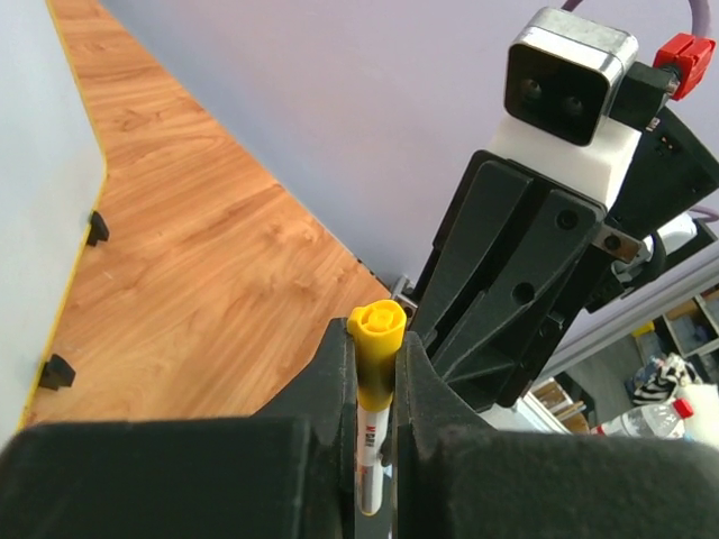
**Question:** Nearer to camera: the spot at (x=56, y=513), or the spot at (x=173, y=229)?
(A) the spot at (x=56, y=513)
(B) the spot at (x=173, y=229)
**Answer:** (A)

**Question:** Depth reading at the spot at (x=226, y=366)?
(A) 31.7 cm
(B) 19.9 cm
(C) 80.6 cm
(D) 50.5 cm
**Answer:** (D)

**Question:** Camera-to-spot at (x=356, y=65) range?
(A) 131.2 cm
(B) 231.5 cm
(C) 74.4 cm
(D) 42.2 cm
**Answer:** (C)

**Question:** Which one is less deep in the scene, the spot at (x=87, y=246) or the spot at (x=591, y=235)?
(A) the spot at (x=591, y=235)
(B) the spot at (x=87, y=246)
**Answer:** (A)

**Question:** Quick one: depth of the spot at (x=674, y=366)?
(A) 841.5 cm
(B) 398.0 cm
(C) 3761.6 cm
(D) 1779.1 cm
**Answer:** (B)

